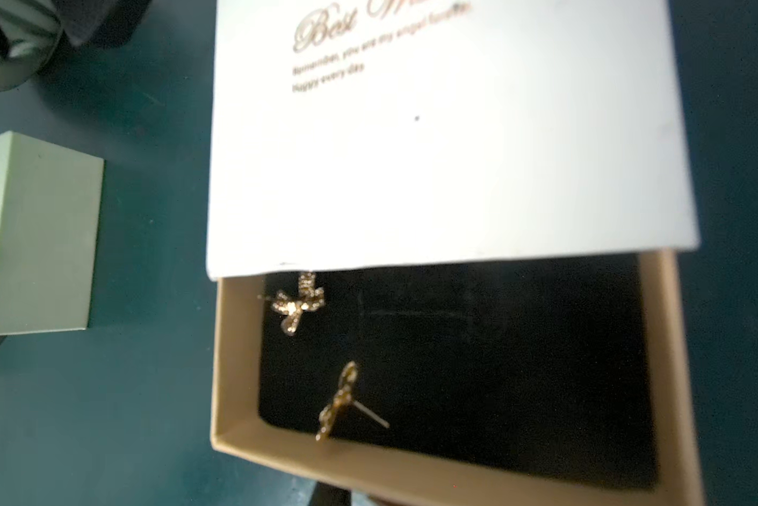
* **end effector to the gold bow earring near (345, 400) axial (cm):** 1.6
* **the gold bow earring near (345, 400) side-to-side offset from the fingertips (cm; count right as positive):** -0.6
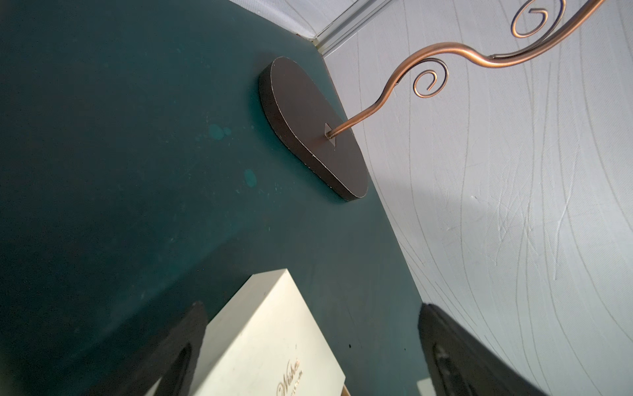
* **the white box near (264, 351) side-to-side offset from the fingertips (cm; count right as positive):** -2.4
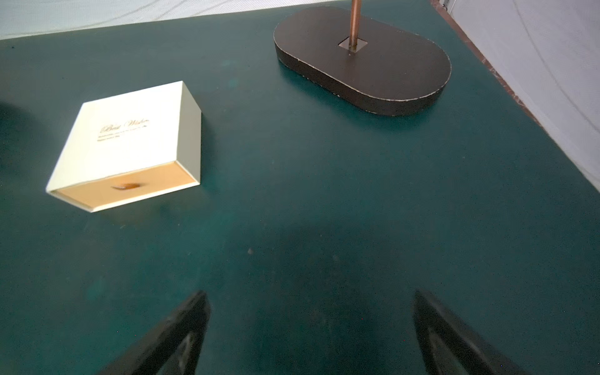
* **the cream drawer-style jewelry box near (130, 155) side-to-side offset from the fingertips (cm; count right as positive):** -14.3
